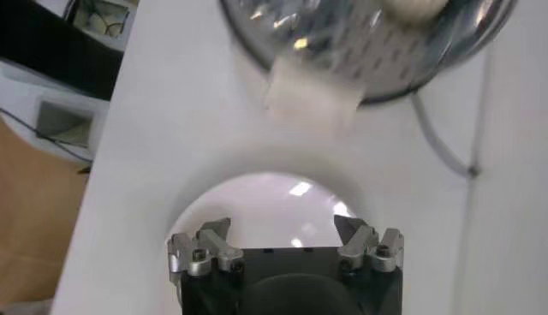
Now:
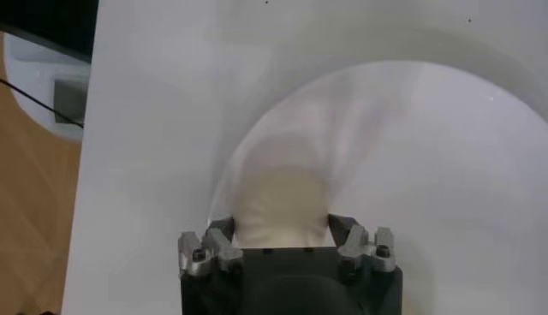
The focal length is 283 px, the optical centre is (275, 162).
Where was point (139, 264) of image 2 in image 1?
[111, 276]
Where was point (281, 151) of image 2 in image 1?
[210, 216]
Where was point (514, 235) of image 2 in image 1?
hidden
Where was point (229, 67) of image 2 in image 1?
[186, 158]
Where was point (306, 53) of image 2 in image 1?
[234, 156]
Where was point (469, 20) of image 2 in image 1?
[332, 149]
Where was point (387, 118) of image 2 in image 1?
[275, 203]
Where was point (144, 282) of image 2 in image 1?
[113, 287]
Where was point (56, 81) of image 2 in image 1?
[43, 103]
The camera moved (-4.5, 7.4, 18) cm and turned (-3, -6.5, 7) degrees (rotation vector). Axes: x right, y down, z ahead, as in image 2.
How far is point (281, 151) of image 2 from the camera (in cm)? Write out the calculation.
Match in image 1: (210, 216)
Lens distortion: small
Without the rotation = (210, 216) rotated by (3, 6.5, -7) degrees = (249, 205)
Disparity in y = 205 − 151 = 54 px
Pixels from centre = 205 − 162 = 43 px
Depth = (focal length × move down − pixels from centre × move ahead) / disparity = (283 × 7.4 − 43 × 18) / 54 = (2094.2 − 774) / 54 = 1320.2 / 54 = 24.4 cm
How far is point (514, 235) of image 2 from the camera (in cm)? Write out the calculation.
Match in image 1: hidden, so can't triangulate
Estimated depth ≈ 24.4 cm
